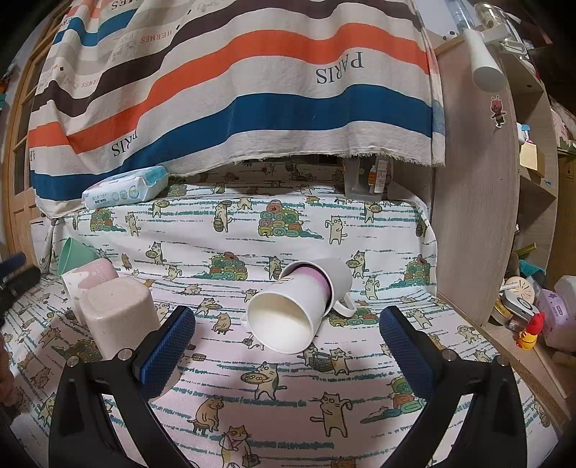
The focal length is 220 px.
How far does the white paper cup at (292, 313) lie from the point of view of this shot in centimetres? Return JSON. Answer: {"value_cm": 23.0}
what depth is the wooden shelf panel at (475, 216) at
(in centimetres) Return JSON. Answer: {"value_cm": 25.9}
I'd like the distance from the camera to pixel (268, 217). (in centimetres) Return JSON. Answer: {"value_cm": 37.5}
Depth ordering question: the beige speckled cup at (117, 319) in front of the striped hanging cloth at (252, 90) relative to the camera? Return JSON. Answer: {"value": true}
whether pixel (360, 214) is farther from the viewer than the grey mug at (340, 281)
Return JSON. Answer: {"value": true}
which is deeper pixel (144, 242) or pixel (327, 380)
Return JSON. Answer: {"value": "pixel (144, 242)"}
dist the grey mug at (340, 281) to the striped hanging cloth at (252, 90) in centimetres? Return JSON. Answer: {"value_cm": 32.7}
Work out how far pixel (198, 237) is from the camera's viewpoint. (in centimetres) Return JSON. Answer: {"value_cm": 38.0}
